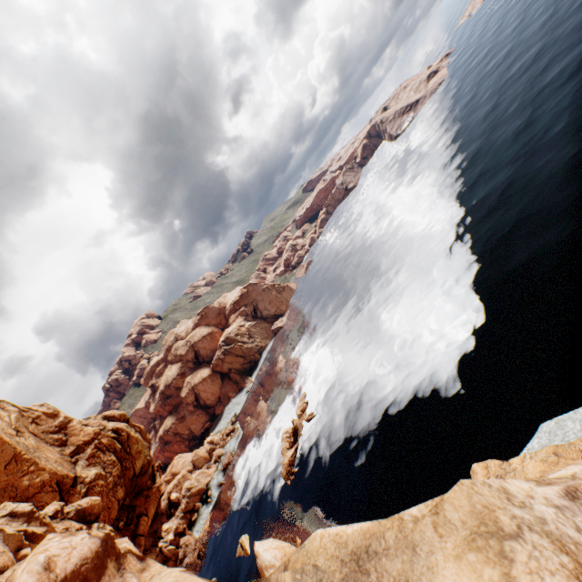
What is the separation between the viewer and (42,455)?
115ft

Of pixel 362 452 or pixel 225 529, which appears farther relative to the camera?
pixel 225 529

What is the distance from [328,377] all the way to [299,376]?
13946mm

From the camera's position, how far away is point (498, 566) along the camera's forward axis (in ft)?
11.0

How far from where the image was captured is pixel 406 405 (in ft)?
124

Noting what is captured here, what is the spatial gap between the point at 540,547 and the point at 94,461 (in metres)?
51.5

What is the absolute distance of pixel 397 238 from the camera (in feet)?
227

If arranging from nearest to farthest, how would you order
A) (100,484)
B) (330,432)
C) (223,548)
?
1. (100,484)
2. (330,432)
3. (223,548)

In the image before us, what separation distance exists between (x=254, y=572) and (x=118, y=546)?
169 ft

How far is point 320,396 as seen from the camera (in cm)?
5700

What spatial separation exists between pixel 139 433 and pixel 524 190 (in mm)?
73147

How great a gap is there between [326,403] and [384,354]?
1500 centimetres

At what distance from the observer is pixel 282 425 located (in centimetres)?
6350

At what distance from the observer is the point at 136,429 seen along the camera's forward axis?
2019 inches

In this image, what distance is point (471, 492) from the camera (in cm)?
411

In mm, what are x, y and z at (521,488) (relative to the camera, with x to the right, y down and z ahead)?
(3228, 2769, 4074)

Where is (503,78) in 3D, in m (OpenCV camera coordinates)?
(51.99, -51.99, 71.25)

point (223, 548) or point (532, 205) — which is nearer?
point (532, 205)

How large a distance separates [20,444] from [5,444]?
7.21 feet

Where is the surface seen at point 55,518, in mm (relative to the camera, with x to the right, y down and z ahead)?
(-20894, 20170, 25766)

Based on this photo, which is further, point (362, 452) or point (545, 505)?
point (362, 452)

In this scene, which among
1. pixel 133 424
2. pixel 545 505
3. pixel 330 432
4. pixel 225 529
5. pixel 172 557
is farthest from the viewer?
pixel 172 557

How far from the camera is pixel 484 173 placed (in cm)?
5394
